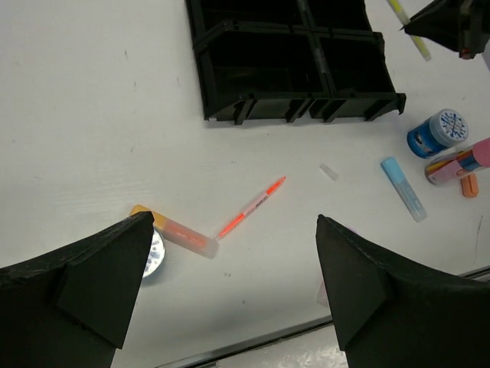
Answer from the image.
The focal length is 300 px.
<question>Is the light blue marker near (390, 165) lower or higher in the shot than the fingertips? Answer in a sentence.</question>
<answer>In the shot, the light blue marker near (390, 165) appears higher than the fingertips.</answer>
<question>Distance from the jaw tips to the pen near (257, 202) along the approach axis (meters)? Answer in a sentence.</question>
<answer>The forward distance from the fingertips along the gripper's pointing direction to the pen near (257, 202) is 0.174 meters.</answer>
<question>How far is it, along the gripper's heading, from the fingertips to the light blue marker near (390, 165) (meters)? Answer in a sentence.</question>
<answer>The approach-axis offset between the TCP and the light blue marker is 0.270 meters.</answer>
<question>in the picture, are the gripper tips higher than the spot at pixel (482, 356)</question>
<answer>Yes.</answer>
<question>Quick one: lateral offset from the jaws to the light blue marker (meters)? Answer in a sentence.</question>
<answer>Measured left/right from the fingertips, the light blue marker sits 0.250 meters to the right.</answer>
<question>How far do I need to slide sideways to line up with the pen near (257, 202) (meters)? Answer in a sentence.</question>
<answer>The left/right gap between the gripper fingers and the pen near (257, 202) measures 0.023 meters to the right.</answer>
